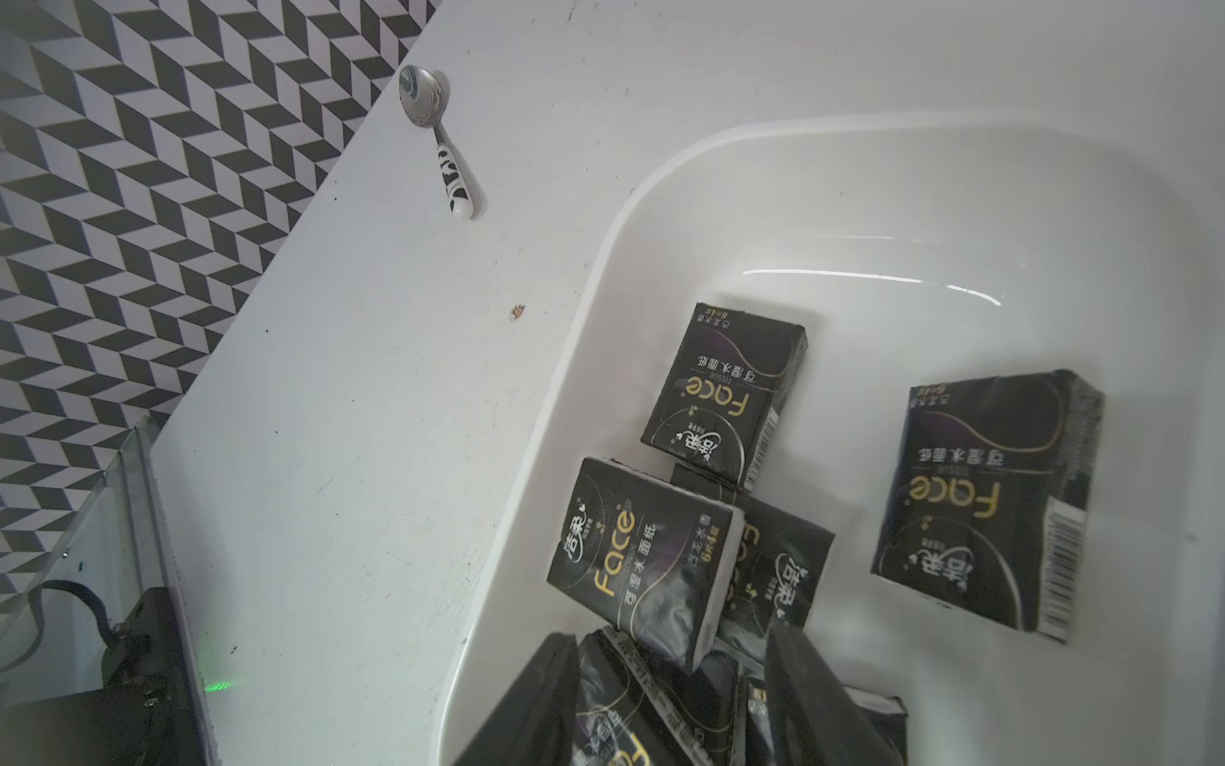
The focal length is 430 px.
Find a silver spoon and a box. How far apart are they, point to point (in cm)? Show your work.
Silver spoon: at (423, 97), depth ~ 35.8 cm
Box: at (721, 400), depth ~ 16.6 cm
Gap across the image ~ 31.4 cm
Depth gap = 35.8 - 16.6 = 19.2 cm
Straight-line distance = sqrt(gap across the image**2 + depth gap**2) = sqrt(31.4**2 + 19.2**2) = 36.8 cm
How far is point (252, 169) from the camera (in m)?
0.417
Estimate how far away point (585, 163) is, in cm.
26.8
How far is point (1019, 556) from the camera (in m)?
0.110
